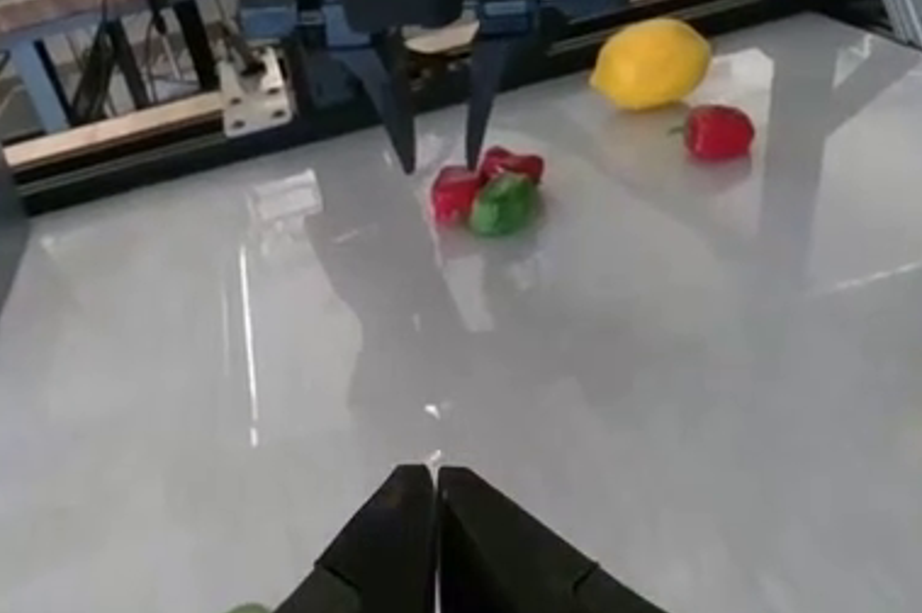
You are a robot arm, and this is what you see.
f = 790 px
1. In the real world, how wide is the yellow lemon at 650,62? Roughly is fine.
6 cm.
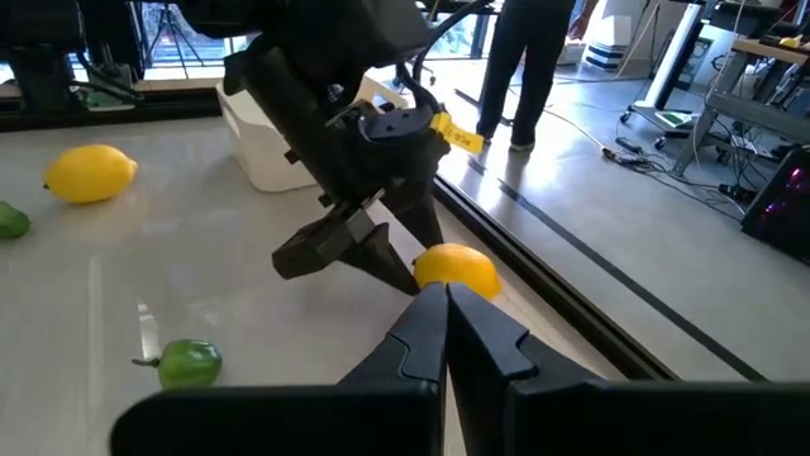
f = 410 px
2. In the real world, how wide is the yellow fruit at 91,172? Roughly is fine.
5 cm.
